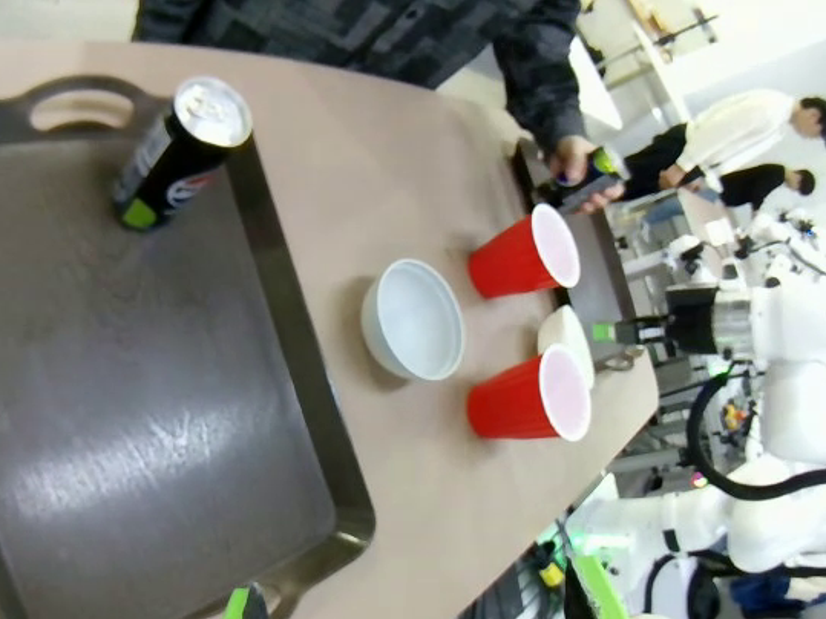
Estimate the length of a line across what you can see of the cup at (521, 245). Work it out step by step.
Actual size ~ 8.1 cm
Edge pixels: (518, 221), (527, 292)
Size in pixels = sqrt((527 - 518)**2 + (292 - 221)**2) = 72 px
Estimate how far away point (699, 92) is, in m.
4.166
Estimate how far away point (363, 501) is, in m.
0.453
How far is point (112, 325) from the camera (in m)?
0.359
